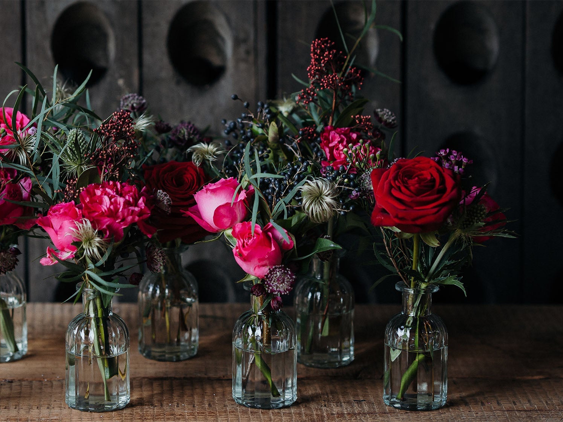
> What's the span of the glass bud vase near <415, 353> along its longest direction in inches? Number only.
4.4
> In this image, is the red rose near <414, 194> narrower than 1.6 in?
no
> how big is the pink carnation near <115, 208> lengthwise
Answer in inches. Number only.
2.7
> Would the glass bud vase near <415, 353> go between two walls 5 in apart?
yes
